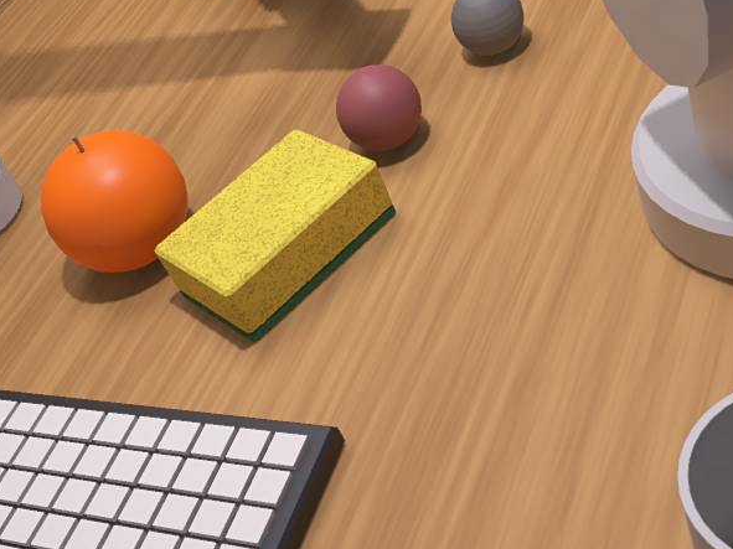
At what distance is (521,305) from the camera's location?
0.534 meters

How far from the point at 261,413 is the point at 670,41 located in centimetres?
25.0

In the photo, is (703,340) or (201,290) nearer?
(703,340)

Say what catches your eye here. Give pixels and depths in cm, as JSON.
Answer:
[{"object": "sponge", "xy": [277, 232], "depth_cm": 57.1}, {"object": "ball", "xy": [378, 108], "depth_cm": 61.7}]

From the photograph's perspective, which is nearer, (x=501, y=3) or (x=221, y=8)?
(x=501, y=3)

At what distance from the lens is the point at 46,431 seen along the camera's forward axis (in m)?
0.555

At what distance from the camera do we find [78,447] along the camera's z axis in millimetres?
540

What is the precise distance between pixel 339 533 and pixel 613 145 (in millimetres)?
251

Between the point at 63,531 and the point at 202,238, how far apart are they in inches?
6.43

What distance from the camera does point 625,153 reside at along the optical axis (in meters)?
0.584

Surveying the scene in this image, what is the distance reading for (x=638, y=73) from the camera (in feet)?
2.054

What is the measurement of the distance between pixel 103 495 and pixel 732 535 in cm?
27.0

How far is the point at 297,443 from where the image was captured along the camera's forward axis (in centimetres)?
49.7

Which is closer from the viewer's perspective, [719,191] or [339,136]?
[719,191]

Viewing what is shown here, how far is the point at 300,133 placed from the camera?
2.052 feet

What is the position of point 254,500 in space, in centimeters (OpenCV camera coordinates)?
(-4.7, 9.5, 48.2)

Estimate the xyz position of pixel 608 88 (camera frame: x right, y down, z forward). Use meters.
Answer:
(0.132, -0.102, 0.625)

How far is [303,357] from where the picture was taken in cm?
55.7
